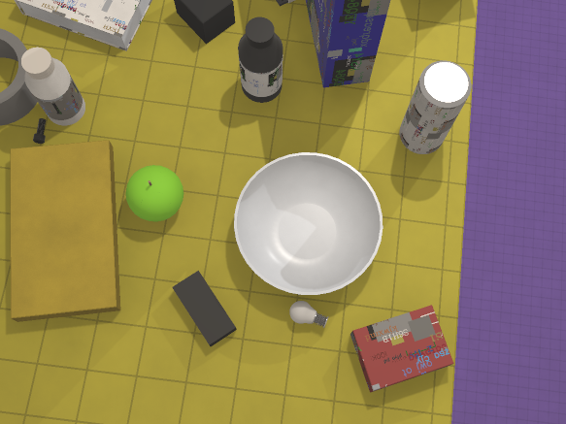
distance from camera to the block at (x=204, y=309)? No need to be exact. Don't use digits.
seventy-nine centimetres
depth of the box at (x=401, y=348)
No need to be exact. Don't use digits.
seventy-six centimetres
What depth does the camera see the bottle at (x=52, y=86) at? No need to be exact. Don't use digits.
seventy-eight centimetres
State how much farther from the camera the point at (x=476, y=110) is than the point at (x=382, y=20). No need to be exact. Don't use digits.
one hundred centimetres
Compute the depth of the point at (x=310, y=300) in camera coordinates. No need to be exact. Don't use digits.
eighty-one centimetres
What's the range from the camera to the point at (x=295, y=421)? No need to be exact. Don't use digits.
seventy-seven centimetres
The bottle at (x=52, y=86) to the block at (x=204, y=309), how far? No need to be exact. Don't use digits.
twenty-eight centimetres
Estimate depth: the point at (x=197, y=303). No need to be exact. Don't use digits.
seventy-nine centimetres
